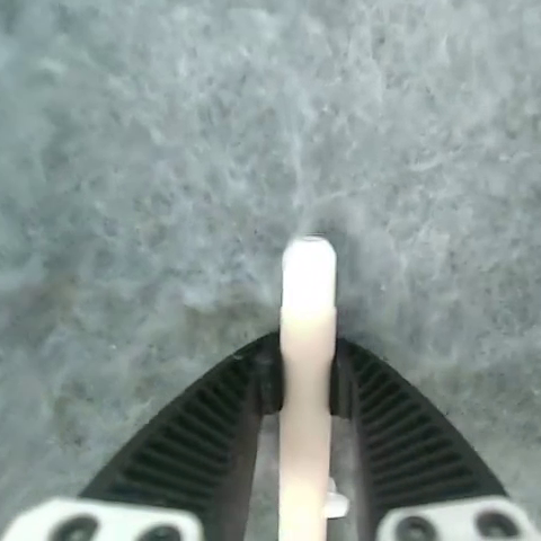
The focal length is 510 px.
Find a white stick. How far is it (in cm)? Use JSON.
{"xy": [308, 327], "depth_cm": 12.1}
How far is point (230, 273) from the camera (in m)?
0.124
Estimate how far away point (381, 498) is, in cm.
8.4
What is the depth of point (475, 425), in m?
0.131
